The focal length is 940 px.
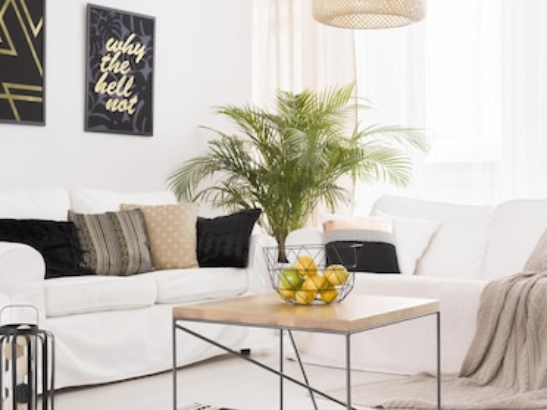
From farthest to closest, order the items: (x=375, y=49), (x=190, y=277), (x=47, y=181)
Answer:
(x=375, y=49) > (x=47, y=181) > (x=190, y=277)

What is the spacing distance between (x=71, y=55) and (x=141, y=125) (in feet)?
2.19

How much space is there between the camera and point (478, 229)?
4.97m

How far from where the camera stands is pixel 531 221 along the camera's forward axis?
477 cm

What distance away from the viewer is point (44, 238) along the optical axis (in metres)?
4.22

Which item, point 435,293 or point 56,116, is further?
point 56,116

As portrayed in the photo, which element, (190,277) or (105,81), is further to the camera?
(105,81)

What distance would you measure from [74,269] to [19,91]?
1376mm

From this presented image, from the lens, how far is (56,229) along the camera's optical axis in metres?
4.31

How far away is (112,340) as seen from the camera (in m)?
4.07

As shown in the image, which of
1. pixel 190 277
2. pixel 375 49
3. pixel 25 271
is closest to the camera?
pixel 25 271

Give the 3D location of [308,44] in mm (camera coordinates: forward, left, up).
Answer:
(6584, -242, 1124)

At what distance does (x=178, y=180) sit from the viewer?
19.9 ft

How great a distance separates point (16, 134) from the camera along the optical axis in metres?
5.18

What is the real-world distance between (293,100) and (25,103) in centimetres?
165

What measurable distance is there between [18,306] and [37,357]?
415mm

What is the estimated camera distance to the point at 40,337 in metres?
3.29

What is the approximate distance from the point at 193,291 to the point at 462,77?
2624 millimetres

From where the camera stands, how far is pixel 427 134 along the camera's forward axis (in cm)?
627

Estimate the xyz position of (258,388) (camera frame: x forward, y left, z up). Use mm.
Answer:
(3965, 66, -778)

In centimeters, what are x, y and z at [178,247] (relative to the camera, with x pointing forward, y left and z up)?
(473, 48, -22)

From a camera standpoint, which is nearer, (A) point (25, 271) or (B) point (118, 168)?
(A) point (25, 271)

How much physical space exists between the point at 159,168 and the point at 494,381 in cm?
288
